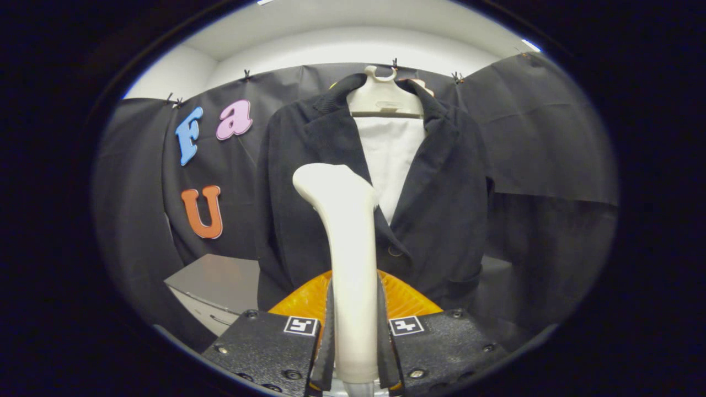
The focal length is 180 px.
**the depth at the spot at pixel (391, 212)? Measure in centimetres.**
About 23.7 centimetres.

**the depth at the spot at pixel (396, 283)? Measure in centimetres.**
About 11.2 centimetres.

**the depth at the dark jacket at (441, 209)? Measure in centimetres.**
About 24.1 centimetres.

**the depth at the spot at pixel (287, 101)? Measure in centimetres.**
About 57.0 centimetres.

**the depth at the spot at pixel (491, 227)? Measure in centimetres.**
About 71.2 centimetres.

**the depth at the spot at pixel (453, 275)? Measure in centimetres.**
About 23.7 centimetres.

